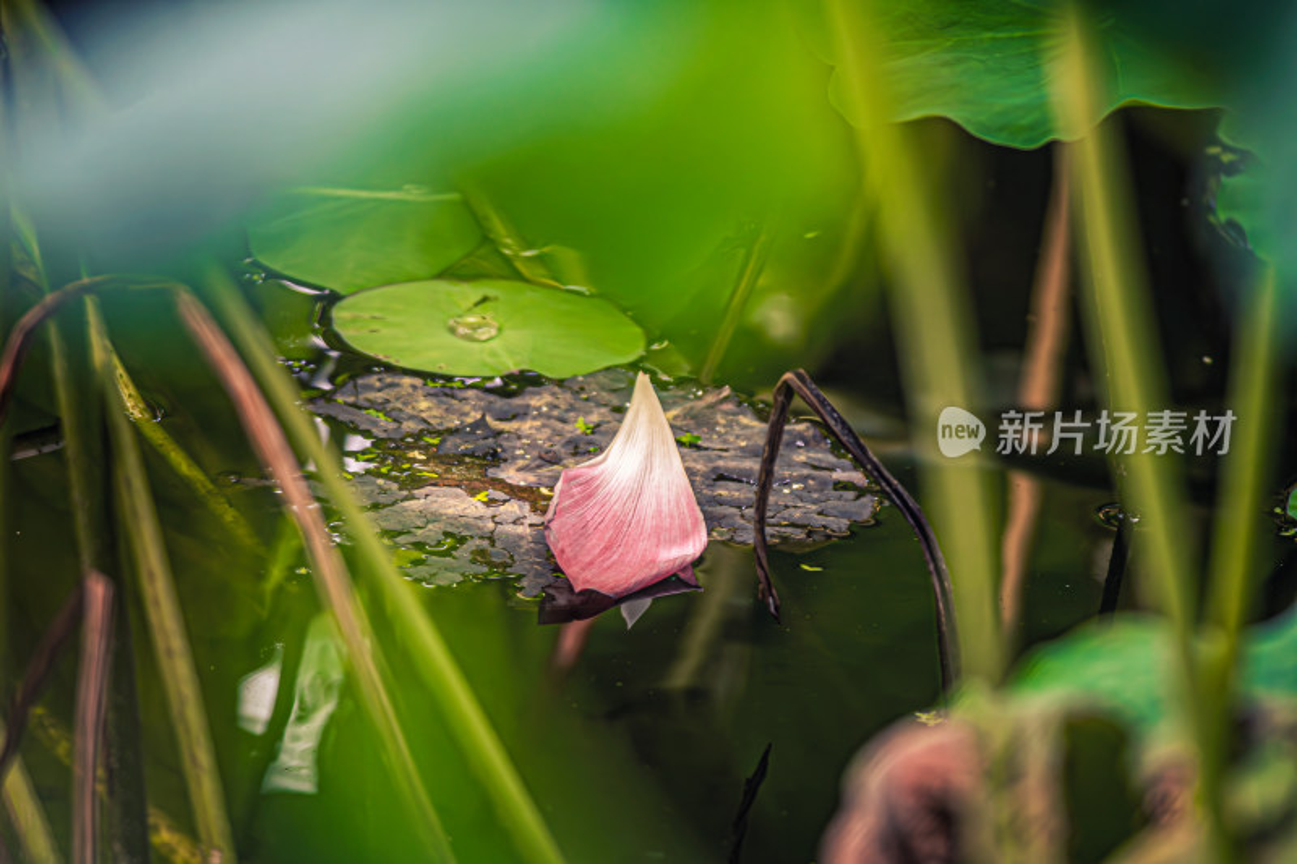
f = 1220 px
Input: Which is closer: the large green lotus leaf at (488,328), the pink lotus petal at (628,508)?
Output: the pink lotus petal
Input: Which object, the point at (743,297) or the point at (981,0), has more distance to the camera?
Output: the point at (743,297)
Input: How far is the point at (451,15) from me, looking through this camera? Roughly is fine.
Output: 523 mm
Input: What distance separates the point at (981,96) from the camera? Roughly is fine.
Output: 624 mm
